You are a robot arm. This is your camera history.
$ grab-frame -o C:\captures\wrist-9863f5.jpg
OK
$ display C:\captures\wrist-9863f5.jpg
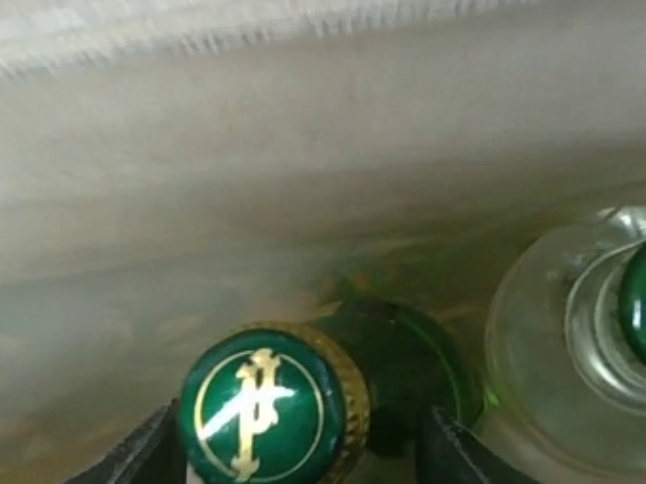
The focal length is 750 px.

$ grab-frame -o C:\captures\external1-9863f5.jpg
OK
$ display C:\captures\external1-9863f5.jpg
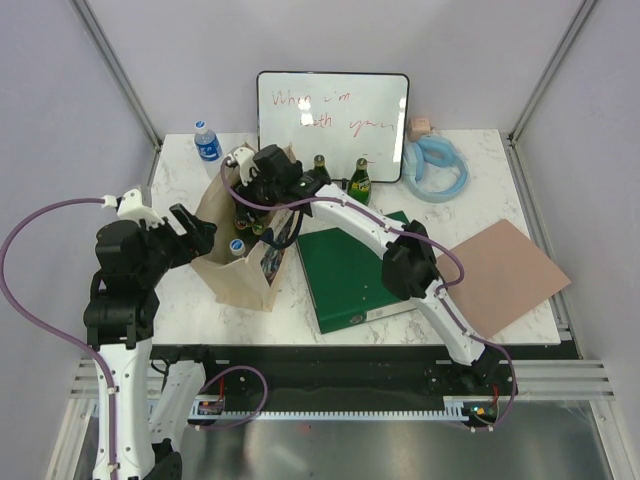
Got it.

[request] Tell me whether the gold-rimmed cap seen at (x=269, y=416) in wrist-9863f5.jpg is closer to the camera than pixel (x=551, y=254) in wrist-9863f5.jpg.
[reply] Yes.
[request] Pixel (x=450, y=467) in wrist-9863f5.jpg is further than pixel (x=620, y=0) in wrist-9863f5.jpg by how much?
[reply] 4.3 cm.
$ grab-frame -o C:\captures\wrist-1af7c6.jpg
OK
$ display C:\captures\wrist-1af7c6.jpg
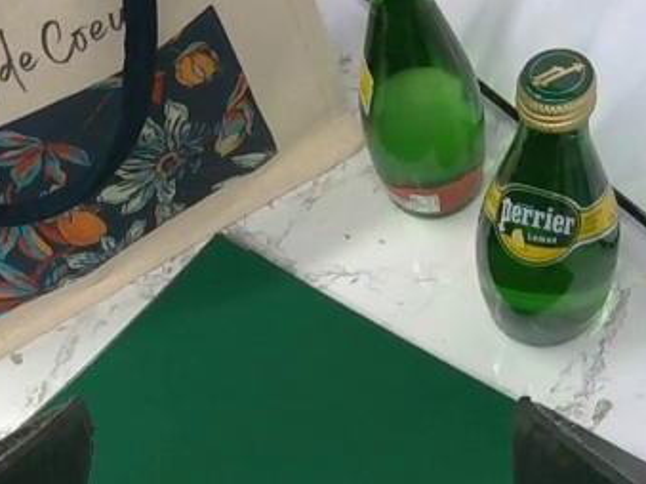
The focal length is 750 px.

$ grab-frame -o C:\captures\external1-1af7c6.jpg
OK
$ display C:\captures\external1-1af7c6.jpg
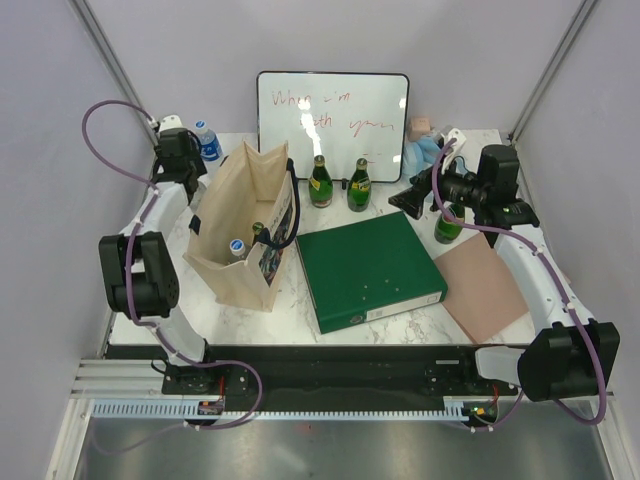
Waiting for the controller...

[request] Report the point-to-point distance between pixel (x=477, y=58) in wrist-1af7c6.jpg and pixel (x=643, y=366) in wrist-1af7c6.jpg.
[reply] 21.7 cm.
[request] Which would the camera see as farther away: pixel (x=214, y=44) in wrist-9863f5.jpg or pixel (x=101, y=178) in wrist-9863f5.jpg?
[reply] Pixel (x=101, y=178) in wrist-9863f5.jpg.
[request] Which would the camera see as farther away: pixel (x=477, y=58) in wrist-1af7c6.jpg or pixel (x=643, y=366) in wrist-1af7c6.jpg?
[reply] Pixel (x=477, y=58) in wrist-1af7c6.jpg.
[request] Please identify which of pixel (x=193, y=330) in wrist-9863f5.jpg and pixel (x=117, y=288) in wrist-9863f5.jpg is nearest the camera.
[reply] Pixel (x=117, y=288) in wrist-9863f5.jpg.
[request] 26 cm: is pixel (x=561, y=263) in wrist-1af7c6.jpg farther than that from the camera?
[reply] Yes.
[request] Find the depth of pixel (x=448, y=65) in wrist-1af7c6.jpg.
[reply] 38.4 cm.
